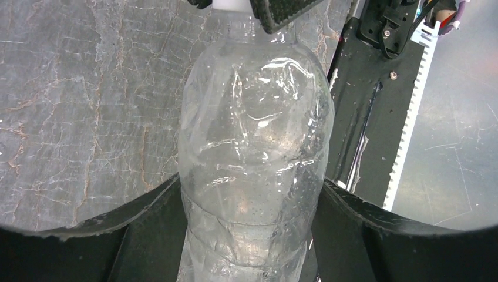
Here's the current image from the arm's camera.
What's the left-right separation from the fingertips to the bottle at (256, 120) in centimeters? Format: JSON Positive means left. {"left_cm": -0.3}
